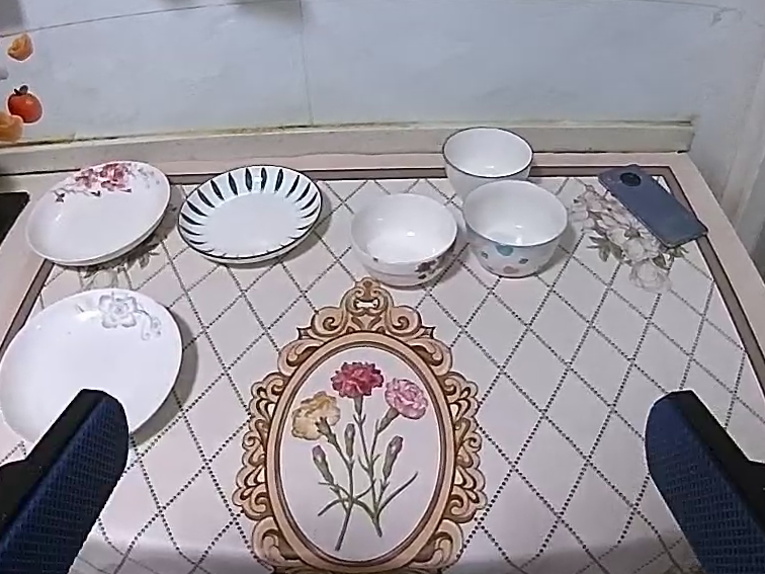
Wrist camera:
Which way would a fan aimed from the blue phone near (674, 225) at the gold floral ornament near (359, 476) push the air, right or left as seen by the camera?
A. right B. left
B. left
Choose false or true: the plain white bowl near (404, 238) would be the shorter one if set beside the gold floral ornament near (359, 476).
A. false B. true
B. true
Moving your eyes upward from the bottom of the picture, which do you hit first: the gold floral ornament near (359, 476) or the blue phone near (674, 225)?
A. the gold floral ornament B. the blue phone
A. the gold floral ornament
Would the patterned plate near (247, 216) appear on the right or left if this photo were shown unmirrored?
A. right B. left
B. left
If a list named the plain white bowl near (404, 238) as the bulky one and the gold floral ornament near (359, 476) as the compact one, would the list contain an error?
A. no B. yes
B. yes
